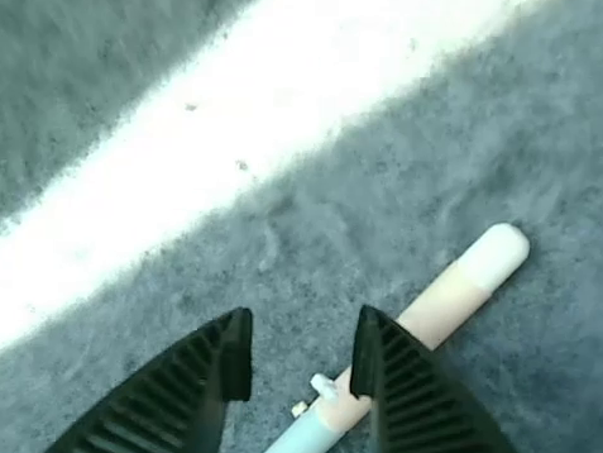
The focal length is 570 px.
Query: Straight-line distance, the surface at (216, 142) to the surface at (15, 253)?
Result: 8.0 centimeters
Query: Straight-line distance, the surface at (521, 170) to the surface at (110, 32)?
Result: 11.5 centimeters
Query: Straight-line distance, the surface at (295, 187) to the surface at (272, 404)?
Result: 6.6 centimeters
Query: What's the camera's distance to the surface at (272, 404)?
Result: 17.2 centimeters.
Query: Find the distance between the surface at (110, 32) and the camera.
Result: I'd say 15.7 centimeters.
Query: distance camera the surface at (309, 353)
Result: Depth: 16.5 centimeters.
